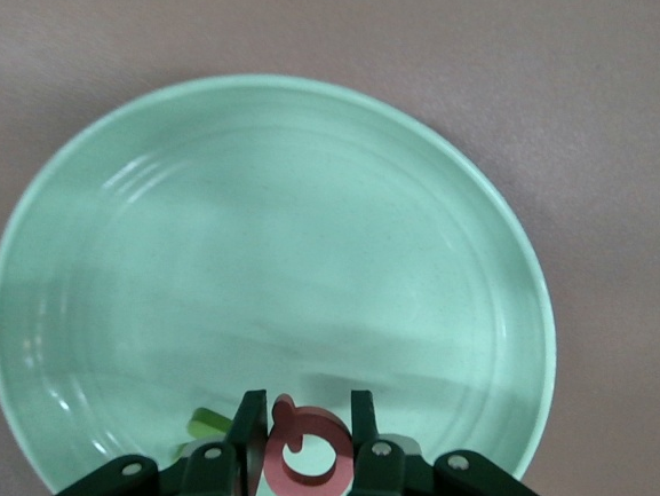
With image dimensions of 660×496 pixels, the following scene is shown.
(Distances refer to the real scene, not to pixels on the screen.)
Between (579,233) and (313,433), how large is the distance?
117 mm

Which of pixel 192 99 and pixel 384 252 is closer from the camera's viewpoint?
pixel 192 99

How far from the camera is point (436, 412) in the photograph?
0.169 meters

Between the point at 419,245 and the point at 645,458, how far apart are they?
0.130 metres

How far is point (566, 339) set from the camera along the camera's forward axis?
167 millimetres

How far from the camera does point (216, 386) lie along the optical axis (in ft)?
0.582

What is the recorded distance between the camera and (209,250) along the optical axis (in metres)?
0.165

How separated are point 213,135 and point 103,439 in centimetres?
13.2

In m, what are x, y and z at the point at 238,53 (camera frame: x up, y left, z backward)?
(0.068, 0.032, -0.154)

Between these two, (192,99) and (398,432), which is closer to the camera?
(192,99)

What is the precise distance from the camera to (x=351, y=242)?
16.0 cm

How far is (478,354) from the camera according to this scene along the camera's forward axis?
0.160 metres

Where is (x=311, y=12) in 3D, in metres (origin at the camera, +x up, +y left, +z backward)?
(0.080, 0.006, -0.149)

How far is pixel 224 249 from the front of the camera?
165 millimetres

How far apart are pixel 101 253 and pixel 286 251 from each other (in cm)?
6.9

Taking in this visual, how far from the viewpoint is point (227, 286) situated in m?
0.168

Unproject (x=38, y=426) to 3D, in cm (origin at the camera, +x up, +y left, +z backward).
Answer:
(-7.0, 11.4, -17.2)

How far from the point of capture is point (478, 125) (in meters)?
0.153

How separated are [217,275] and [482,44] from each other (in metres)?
0.124

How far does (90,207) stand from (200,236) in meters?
0.039
